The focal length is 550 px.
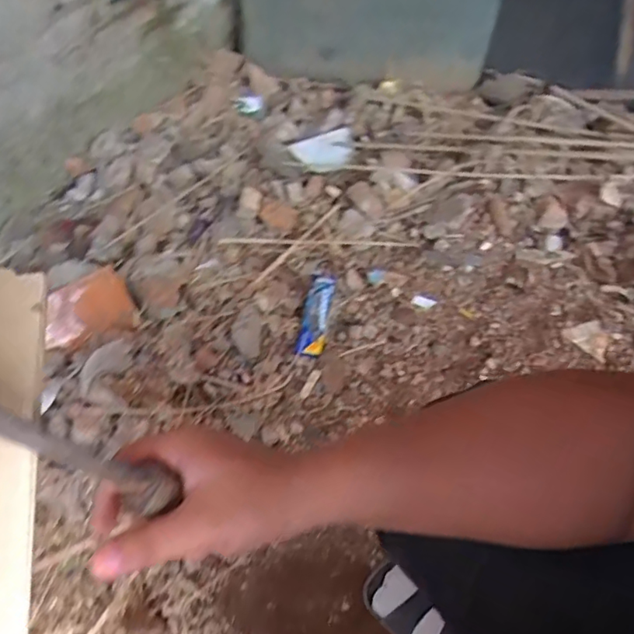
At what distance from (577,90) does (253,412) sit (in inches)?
43.16

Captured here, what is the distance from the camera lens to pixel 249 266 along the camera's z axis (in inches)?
43.68

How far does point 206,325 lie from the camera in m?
1.012

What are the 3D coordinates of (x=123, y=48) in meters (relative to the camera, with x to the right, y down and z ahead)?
(-0.480, -0.665, 1.351)

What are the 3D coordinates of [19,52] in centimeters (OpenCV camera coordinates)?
(-60.2, -53.4, 110.2)

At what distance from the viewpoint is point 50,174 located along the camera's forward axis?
126.1 centimetres

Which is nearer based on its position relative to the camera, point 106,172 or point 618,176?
point 618,176

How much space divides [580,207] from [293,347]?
0.649 meters

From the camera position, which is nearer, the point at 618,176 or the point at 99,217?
the point at 618,176

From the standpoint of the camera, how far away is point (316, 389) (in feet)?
3.099

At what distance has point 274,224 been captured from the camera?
115.4 cm

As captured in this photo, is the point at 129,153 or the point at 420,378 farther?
the point at 129,153

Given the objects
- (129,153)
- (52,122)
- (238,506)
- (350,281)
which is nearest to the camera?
(238,506)

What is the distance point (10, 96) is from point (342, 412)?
0.933m

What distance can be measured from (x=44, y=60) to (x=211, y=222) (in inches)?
19.06

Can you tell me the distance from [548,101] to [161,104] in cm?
100.5

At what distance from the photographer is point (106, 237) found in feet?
3.641

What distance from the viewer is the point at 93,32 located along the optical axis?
50.24 inches

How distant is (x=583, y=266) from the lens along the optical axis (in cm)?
105.8

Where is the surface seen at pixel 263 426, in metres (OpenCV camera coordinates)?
(-0.090, 0.184, 0.919)

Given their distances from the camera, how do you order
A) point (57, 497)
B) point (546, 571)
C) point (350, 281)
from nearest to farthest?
1. point (546, 571)
2. point (57, 497)
3. point (350, 281)

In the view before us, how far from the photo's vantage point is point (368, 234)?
1164mm

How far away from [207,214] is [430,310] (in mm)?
557
